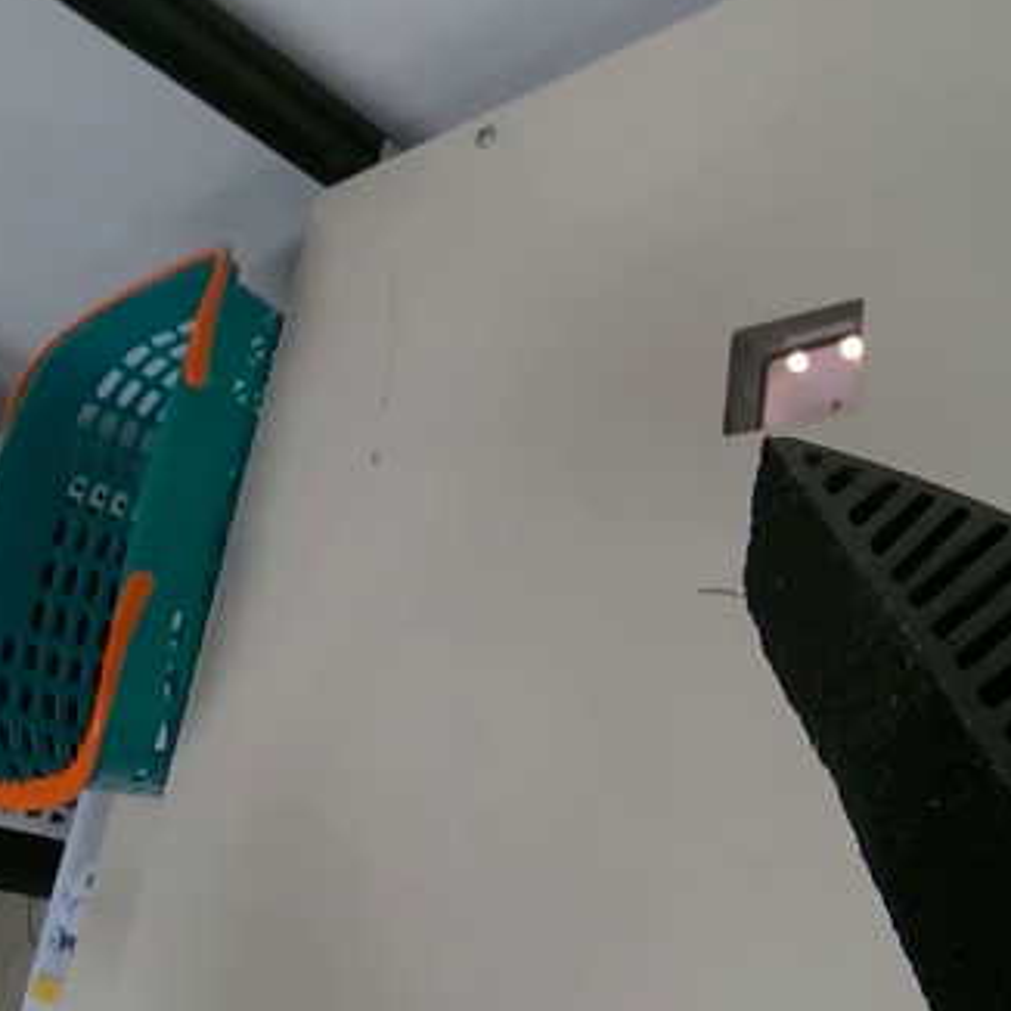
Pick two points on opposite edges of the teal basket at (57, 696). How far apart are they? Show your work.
True size ≈ 38.6 cm
Edge pixels: (25, 810), (159, 278)
Size in pixels = √((159 − 25)² + (810 − 278)²) = 549 px
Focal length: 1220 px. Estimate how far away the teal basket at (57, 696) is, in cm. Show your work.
Distance from the camera = focal length × true size ÷ size in pixels = 1220 × 38.6 ÷ 549 = 85.8 cm
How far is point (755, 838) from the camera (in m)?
0.439
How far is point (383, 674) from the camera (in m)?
0.619
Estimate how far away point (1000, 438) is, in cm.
42.6
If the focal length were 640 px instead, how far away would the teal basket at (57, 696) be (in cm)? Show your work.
Distance from the camera = focal length × true size ÷ size in pixels = 640 × 38.6 ÷ 549 = 45.0 cm
